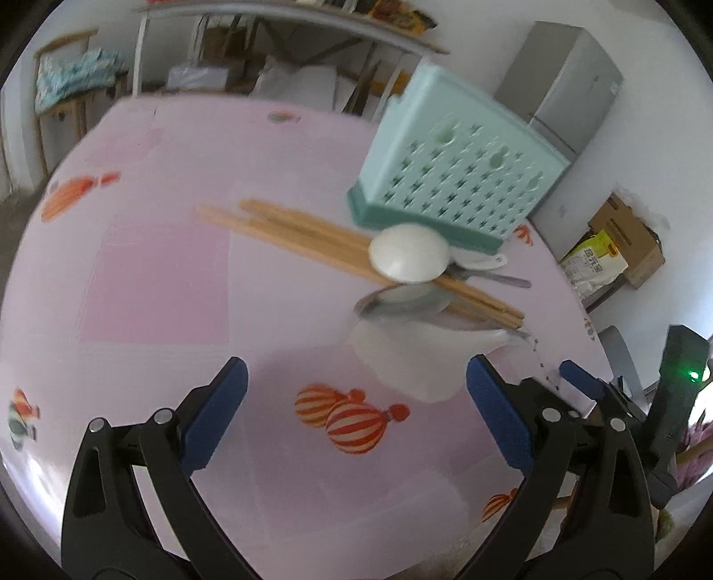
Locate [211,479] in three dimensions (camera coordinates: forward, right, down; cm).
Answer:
(8.1, -6.3, 8.3)

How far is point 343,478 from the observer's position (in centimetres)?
10.4

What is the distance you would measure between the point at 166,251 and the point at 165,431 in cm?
12.9

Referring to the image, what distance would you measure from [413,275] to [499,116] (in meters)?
0.14

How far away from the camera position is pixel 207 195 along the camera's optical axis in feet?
0.61

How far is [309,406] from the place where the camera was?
0.12 meters

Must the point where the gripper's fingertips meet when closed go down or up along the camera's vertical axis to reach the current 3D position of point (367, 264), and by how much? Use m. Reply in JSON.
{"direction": "up", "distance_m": 0.049}

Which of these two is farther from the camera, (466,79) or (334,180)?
(466,79)

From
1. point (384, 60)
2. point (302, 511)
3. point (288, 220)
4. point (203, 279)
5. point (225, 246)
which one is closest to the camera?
point (302, 511)

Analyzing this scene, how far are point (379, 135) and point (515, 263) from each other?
234mm

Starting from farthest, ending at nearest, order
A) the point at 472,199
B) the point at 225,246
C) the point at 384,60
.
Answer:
the point at 384,60 > the point at 472,199 > the point at 225,246

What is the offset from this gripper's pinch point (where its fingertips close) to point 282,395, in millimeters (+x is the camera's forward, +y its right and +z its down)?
(-10, -36, 19)

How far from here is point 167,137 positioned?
0.22m

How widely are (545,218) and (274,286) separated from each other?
2444mm

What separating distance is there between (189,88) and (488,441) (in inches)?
54.06

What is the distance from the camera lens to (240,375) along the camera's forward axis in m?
0.10

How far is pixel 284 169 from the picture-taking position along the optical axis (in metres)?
0.25

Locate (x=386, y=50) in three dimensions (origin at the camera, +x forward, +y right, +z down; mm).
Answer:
(1467, 205, -1718)

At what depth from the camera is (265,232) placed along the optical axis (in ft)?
0.58

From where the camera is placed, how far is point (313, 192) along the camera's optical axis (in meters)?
0.24

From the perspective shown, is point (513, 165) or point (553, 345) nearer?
point (513, 165)

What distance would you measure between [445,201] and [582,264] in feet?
4.60

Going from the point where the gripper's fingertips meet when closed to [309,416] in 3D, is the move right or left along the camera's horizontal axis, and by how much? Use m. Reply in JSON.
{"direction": "left", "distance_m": 0.023}

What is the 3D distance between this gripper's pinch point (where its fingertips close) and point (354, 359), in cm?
2.0

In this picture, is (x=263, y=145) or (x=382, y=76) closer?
(x=263, y=145)

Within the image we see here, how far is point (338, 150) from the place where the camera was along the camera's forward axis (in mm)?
318

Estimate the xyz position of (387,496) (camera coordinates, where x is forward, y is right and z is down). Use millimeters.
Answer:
(103, 14, 103)
